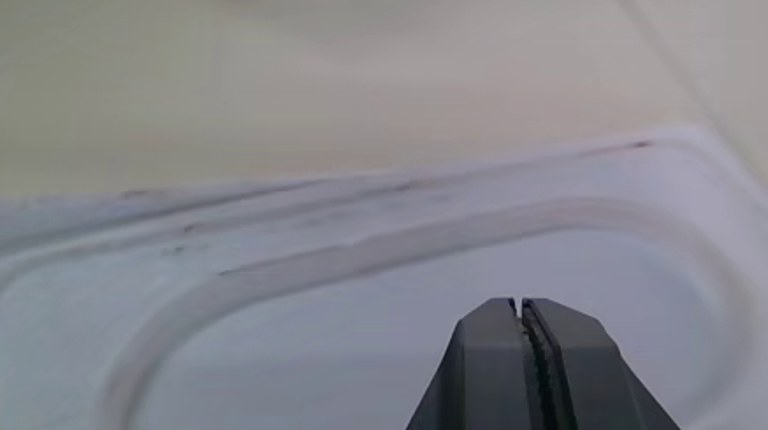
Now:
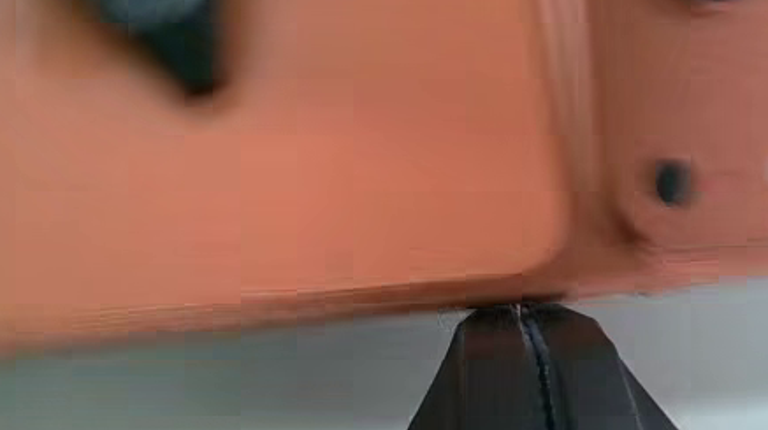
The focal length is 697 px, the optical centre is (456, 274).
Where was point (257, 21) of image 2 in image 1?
out of view
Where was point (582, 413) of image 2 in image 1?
on the gripper
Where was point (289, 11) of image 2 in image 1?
out of view
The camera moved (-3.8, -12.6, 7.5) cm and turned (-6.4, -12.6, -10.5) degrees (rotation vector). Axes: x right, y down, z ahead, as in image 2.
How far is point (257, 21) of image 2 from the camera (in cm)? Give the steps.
Same point in image 1: out of view, so can't triangulate
Estimated depth ≈ 8.8 cm
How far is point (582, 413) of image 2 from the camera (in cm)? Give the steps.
Same point in image 1: it moves with the camera, so can't triangulate
Estimated depth ≈ 6.7 cm
